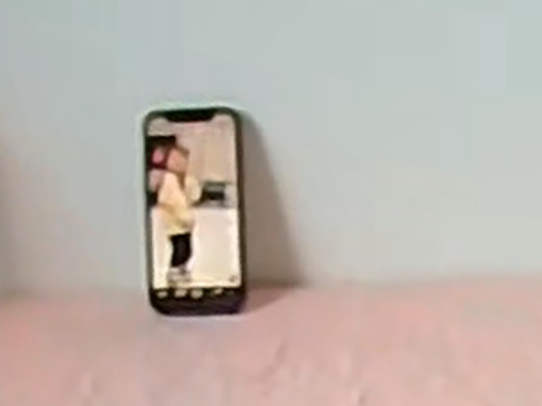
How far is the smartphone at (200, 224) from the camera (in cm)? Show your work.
Edges: (191, 108), (197, 315)
Real size across the line of sight ≈ 15.1 cm
Apparent size = √((197 − 191)² + (315 − 108)²) = 207 px
Focal length ≈ 1340 px
Distance from the camera = focal length × real size / apparent size = 1340 × 15.1 / 207 = 97.7 cm
